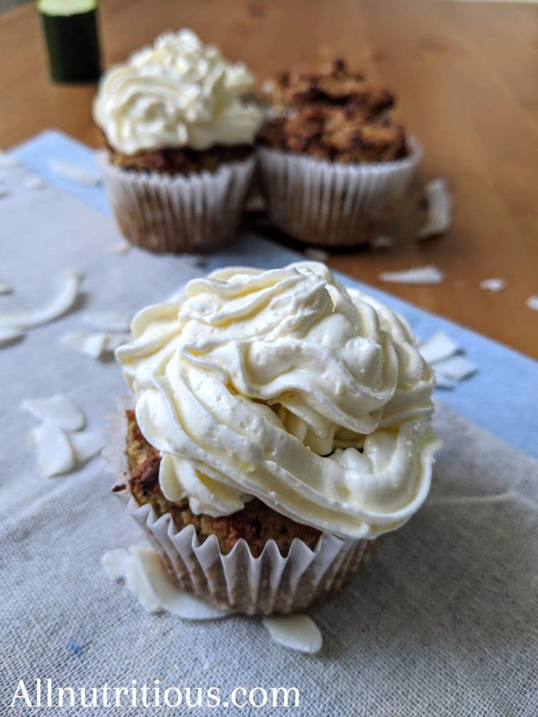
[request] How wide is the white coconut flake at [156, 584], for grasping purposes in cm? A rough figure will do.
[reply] About 1 centimeter across.
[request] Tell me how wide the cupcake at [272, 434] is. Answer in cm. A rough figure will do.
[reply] About 7 centimeters.
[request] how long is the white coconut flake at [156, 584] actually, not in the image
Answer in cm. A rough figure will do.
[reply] 3 centimeters end to end.
